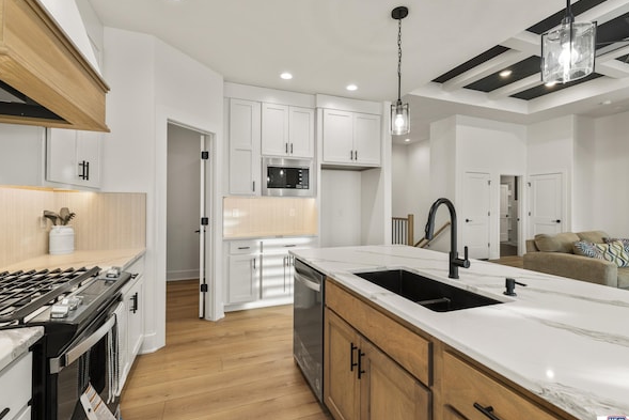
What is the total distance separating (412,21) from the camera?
2.53 m

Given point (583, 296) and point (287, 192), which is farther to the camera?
point (287, 192)

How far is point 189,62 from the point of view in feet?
10.2

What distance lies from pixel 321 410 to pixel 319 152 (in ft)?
9.96

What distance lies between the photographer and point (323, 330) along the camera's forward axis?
72.8 inches

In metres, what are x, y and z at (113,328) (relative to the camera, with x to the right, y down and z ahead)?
(-1.04, 0.61, 1.56)

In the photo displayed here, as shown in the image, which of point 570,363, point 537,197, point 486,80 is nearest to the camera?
point 570,363

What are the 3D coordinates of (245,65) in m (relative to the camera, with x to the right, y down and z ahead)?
(-0.79, -1.64, 3.34)

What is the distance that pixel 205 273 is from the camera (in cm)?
357

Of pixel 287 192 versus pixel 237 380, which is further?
pixel 287 192

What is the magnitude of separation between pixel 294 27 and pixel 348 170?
2598 millimetres

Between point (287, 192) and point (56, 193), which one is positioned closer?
point (56, 193)

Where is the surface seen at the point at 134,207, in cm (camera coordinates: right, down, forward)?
(-163, -2, 270)

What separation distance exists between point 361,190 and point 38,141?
405 centimetres

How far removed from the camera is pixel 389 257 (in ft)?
6.98

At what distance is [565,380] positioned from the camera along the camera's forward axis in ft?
2.03

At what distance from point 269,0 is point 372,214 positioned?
3176mm

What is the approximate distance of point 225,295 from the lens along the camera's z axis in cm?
365

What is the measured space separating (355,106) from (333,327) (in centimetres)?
347

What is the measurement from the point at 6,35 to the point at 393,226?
6.82 metres

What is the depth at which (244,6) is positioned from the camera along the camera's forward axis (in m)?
2.36

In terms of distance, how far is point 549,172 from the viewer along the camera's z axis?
20.4 feet

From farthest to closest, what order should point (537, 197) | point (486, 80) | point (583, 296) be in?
1. point (537, 197)
2. point (486, 80)
3. point (583, 296)
